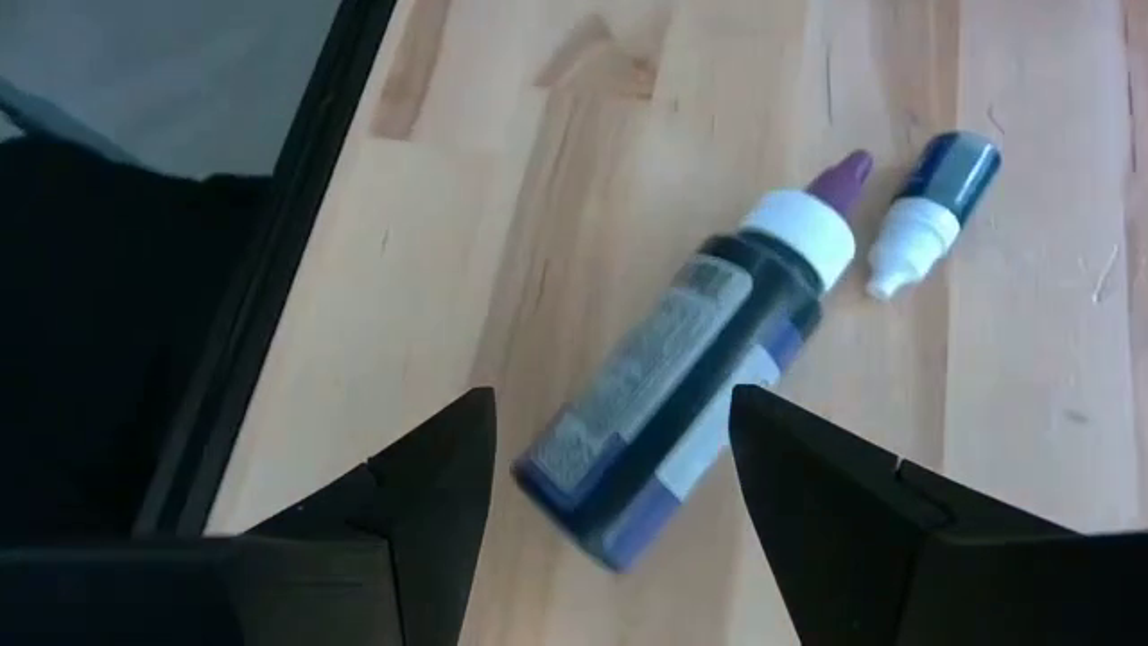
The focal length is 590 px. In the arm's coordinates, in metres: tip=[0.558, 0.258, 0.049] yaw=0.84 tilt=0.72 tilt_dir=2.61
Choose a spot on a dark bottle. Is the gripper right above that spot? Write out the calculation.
Dark bottle: pixel (691, 388)
Spot straight below the gripper: (631, 428)
Offset right in the picture ~ 0.013 m
Offset up in the picture ~ 0.009 m
Picture right, in the arm's axes = (cos(yaw), sin(yaw)) = (cos(0.84), sin(0.84)) = (0.667, 0.745)
Picture up, in the arm's axes = (-sin(yaw), cos(yaw)) = (-0.745, 0.667)
Move = offset right * picture right + offset up * picture up = 0.013 * (0.667, 0.745) + 0.009 * (-0.745, 0.667) = (0.002, 0.016) m
New position = tip + move = (0.558, 0.258) + (0.002, 0.016) = (0.560, 0.274) m
Distance to move = sqrt(0.002**2 + 0.016**2) = 0.016 m
Lined up (within 0.02 m)? 0.016 < 0.02, so yes
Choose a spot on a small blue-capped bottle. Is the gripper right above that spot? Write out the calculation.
Small blue-capped bottle: pixel (933, 205)
Spot straight below the gripper: (631, 428)
Offset right in the picture ~ 0.076 m
Offset up in the picture ~ 0.057 m
Picture right, in the arm's axes = (cos(yaw), sin(yaw)) = (cos(0.84), sin(0.84)) = (0.667, 0.745)
Picture up, in the arm's axes = (-sin(yaw), cos(yaw)) = (-0.745, 0.667)
Move = offset right * picture right + offset up * picture up = 0.076 * (0.667, 0.745) + 0.057 * (-0.745, 0.667) = (0.008, 0.095) m
New position = tip + move = (0.558, 0.258) + (0.008, 0.095) = (0.566, 0.353) m
Distance to move = sqrt(0.008**2 + 0.095**2) = 0.095 m
Lined up (within 0.02 m)? 0.095 >= 0.02, so no
